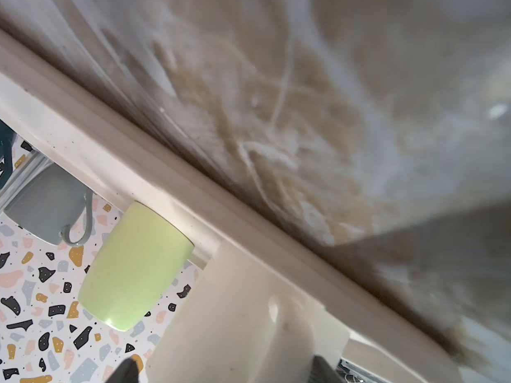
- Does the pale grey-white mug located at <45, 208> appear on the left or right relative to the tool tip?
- Left.
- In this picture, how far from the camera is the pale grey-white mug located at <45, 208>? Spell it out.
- Thirty-seven centimetres.
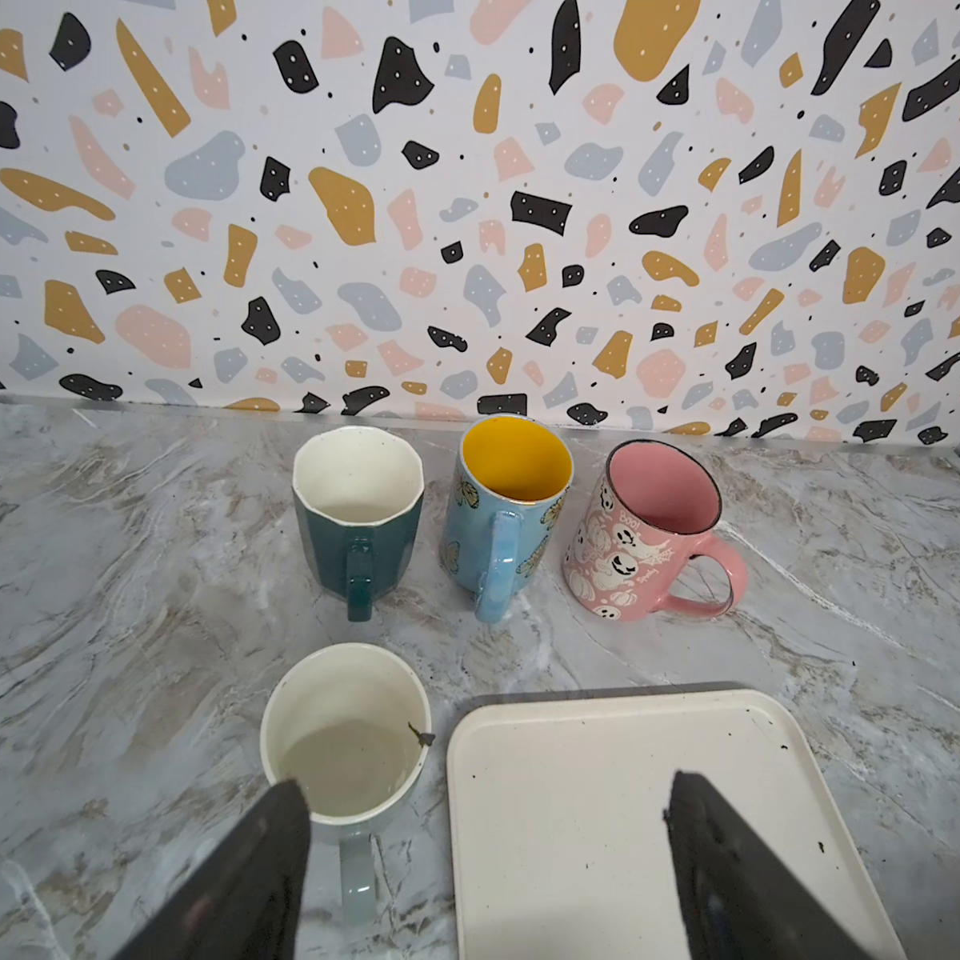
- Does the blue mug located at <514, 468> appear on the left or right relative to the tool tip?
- Right.
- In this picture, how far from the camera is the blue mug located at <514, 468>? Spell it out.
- Forty-three centimetres.
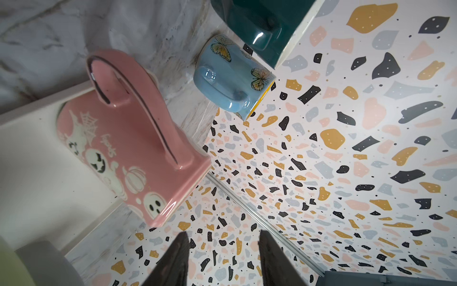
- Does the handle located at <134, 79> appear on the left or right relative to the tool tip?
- Left.
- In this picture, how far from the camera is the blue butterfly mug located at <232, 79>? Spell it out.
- Twenty-four centimetres.
